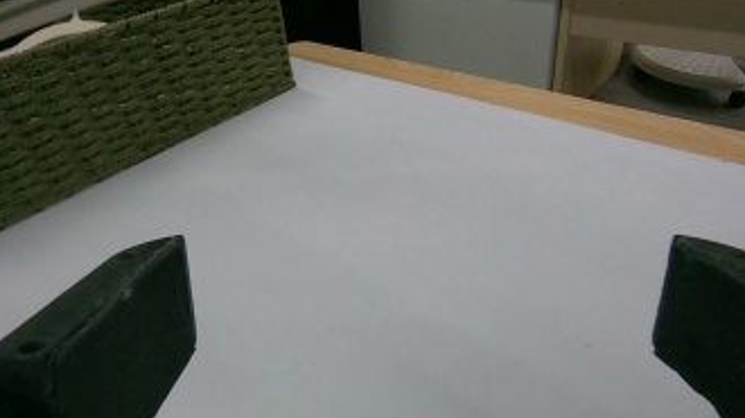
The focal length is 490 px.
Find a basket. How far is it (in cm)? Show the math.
Position in the image: (25, 125)
Opposite edges: (56, 41), (115, 170)
Span in pixels = √((115 − 56)² + (170 − 41)²) = 142 px
Actual span ≈ 11.4 cm
Distance = focal length × actual span ÷ span in pixels = 490 × 11.4 ÷ 142 = 39.3 cm
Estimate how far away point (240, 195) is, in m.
0.399
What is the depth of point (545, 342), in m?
0.258
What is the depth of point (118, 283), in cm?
7.3
